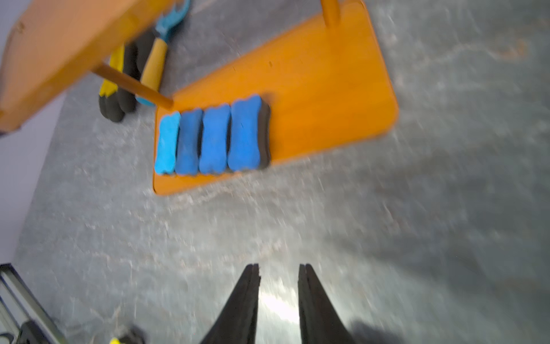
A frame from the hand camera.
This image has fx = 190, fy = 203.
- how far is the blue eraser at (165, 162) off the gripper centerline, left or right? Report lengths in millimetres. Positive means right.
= -133
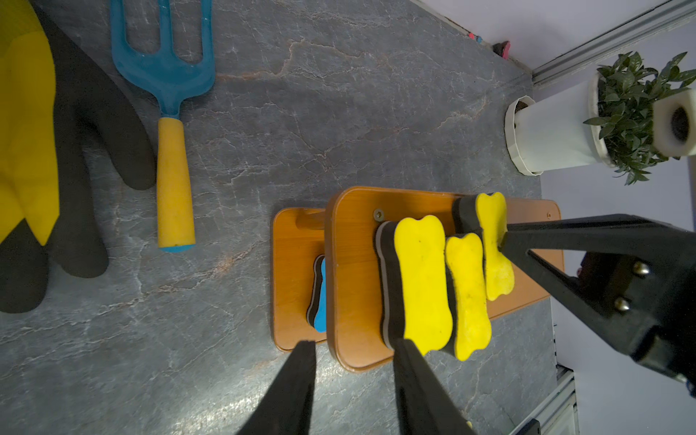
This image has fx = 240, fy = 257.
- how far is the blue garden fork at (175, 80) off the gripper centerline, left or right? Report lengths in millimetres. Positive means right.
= -148
